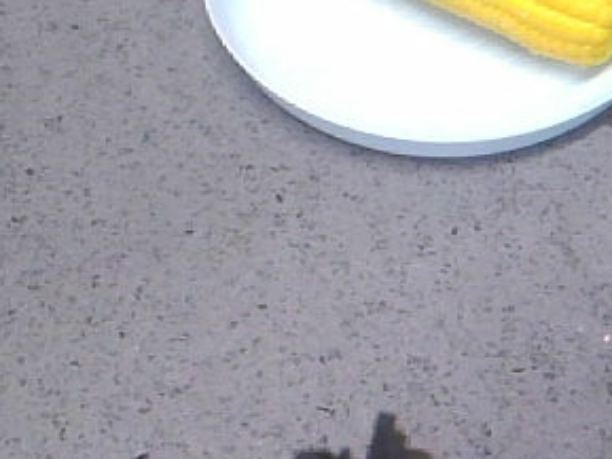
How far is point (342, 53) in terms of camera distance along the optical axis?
0.394 metres

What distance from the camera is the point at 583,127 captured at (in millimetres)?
372

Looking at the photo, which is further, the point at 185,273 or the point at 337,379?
the point at 185,273

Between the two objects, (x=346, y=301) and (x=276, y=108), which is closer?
(x=346, y=301)

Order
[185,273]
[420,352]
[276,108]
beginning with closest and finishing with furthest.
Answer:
[420,352], [185,273], [276,108]

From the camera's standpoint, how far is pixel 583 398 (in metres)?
0.311

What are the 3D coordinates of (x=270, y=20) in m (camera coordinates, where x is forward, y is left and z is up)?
(0.405, 0.013, 0.080)

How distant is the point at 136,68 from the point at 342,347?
145 millimetres

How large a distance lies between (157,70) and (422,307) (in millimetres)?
143

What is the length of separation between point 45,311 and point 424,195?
0.434 feet

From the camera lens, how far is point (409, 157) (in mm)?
369

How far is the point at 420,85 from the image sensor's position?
382mm

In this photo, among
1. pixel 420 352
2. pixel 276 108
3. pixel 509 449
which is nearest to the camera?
pixel 509 449

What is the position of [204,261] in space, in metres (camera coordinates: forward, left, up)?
(0.350, 0.034, -0.011)

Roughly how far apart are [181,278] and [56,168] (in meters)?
0.068

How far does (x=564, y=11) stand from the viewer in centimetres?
35.9

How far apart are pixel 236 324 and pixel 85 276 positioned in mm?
55

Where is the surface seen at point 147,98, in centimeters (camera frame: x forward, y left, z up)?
(39.4, 5.9, 4.8)

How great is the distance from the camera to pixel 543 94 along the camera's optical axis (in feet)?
1.233

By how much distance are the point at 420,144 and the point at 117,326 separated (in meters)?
0.118

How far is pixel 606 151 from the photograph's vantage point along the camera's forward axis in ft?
1.198

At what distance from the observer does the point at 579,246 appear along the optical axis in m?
0.343
